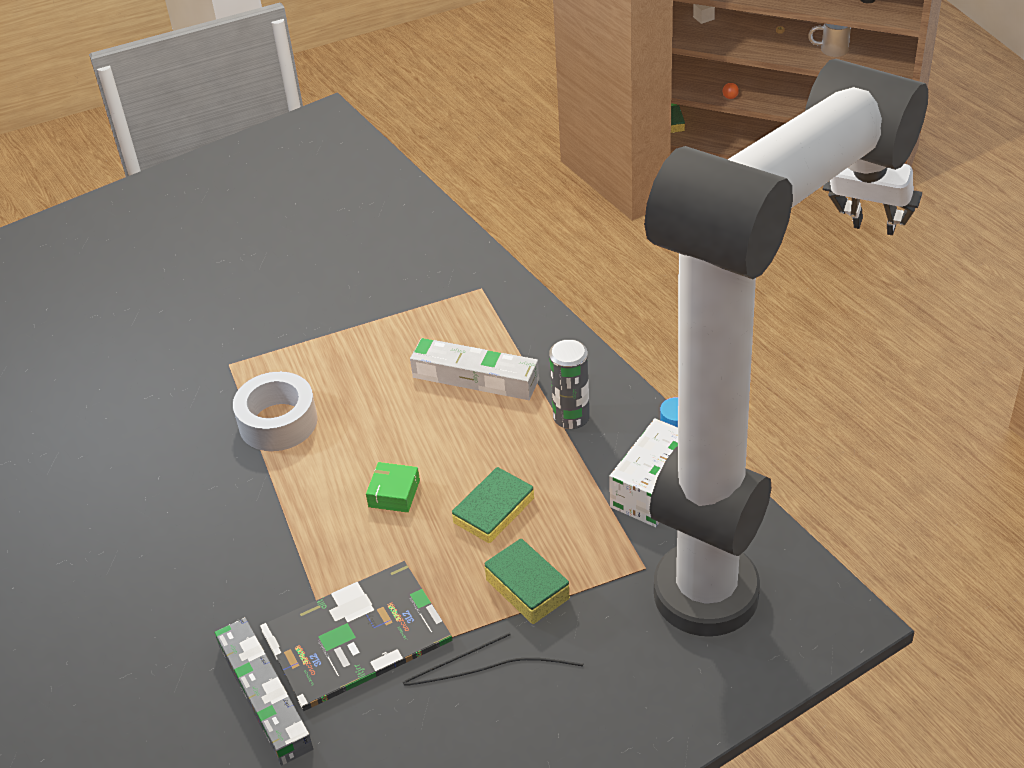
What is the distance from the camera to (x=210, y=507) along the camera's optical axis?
209.0 cm

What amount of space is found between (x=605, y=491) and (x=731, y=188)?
727 mm

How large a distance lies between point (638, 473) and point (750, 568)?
199mm

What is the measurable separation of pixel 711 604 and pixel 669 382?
1.668 metres

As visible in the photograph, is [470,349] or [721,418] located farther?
[470,349]

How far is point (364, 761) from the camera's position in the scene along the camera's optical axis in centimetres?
178.6

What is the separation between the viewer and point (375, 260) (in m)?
2.454

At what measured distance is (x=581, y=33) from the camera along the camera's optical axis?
12.314 feet

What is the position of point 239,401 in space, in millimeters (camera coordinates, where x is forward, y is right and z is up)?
(2166, -395, -25)

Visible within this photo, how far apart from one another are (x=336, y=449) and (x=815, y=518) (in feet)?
4.570

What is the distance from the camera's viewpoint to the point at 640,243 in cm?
388.6

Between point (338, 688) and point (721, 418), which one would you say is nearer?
point (721, 418)

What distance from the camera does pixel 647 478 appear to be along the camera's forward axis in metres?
1.992

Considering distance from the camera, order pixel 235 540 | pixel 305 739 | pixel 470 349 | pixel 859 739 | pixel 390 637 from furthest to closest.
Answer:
pixel 859 739 > pixel 470 349 > pixel 235 540 > pixel 390 637 > pixel 305 739

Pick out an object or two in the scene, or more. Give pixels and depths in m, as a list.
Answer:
- sponge [493,504]: 2.026 m

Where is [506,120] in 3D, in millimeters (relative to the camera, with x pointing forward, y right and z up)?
(4319, -16, 762)

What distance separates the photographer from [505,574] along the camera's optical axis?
1925 mm

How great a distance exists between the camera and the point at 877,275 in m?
3.740
